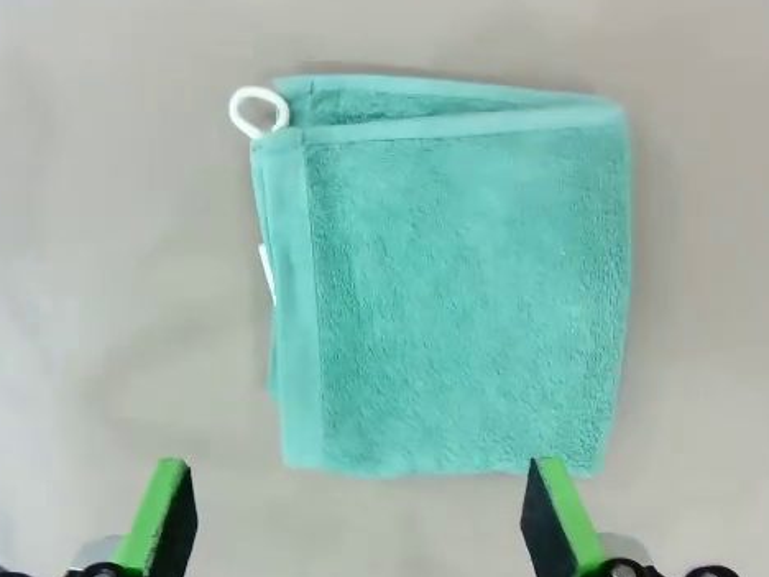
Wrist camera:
Set the gripper width for the sea-green towel: how wide is it (inches)?
Answer:
6.9
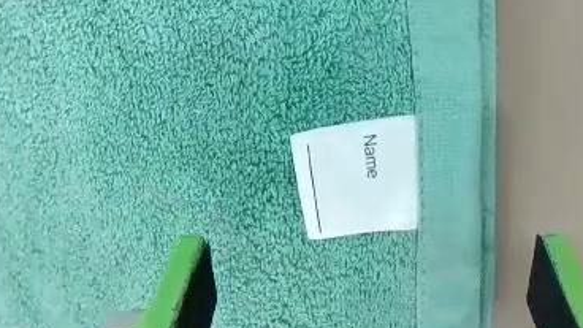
Set the gripper width for the white label: how wide is it (inches)?
Answer:
1.3
